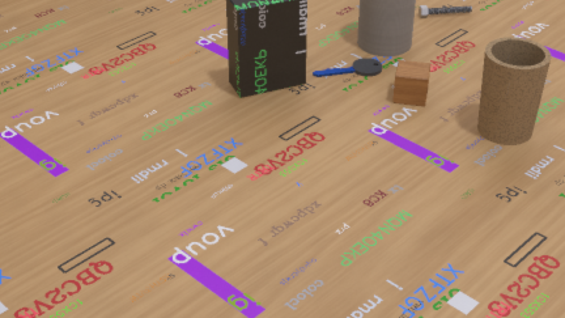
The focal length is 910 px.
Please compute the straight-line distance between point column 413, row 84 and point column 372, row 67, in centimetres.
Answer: 5.6cm.
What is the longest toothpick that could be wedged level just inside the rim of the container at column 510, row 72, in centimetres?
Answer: 3.4cm.
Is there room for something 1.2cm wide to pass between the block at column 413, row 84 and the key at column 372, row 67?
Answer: Yes.
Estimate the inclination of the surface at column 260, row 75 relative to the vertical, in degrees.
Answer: 0°.
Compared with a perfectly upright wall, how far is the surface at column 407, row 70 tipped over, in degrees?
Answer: 89°.
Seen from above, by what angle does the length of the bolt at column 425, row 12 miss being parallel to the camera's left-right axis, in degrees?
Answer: 7°.
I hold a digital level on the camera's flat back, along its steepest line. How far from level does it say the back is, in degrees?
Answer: 54°.
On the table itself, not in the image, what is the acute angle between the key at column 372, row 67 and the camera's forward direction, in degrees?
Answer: 67°.
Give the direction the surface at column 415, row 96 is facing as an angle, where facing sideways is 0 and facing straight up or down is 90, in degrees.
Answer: 0°.
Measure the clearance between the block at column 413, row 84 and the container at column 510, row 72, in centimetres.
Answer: 3.9cm.
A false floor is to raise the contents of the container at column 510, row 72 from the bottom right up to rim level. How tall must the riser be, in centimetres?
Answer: 5.7cm.
